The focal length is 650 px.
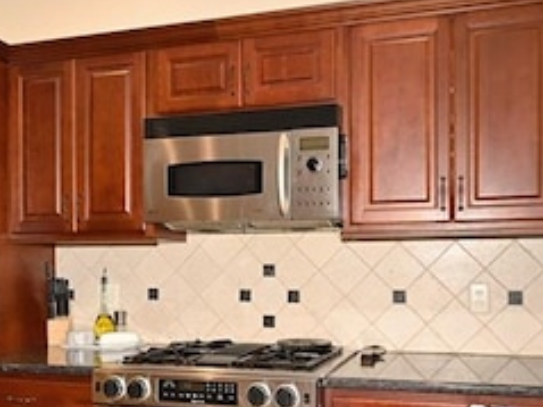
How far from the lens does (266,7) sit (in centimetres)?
321

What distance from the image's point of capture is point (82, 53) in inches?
123

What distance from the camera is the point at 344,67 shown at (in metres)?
2.74

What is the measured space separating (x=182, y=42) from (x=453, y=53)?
45.8 inches

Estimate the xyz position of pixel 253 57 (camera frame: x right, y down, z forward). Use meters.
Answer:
(-0.07, -0.61, 2.88)

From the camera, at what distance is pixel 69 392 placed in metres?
2.55

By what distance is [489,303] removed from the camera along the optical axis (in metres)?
2.73

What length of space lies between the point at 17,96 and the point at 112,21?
2.11ft

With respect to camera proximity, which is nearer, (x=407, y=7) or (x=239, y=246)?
(x=407, y=7)

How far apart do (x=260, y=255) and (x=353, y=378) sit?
104cm

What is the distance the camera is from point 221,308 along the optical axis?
10.4 ft

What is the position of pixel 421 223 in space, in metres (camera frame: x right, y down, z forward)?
(0.60, 0.09, 2.60)

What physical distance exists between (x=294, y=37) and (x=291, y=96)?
248 millimetres

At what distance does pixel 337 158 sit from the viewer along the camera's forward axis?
2.65 meters

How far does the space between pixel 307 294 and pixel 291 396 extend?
878 millimetres

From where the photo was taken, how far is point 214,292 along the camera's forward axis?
3179 millimetres

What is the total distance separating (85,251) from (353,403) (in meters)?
1.83

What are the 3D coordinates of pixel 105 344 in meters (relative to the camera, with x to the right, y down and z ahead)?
(-0.77, 0.66, 3.01)

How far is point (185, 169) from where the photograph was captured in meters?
2.87

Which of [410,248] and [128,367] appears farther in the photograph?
[410,248]
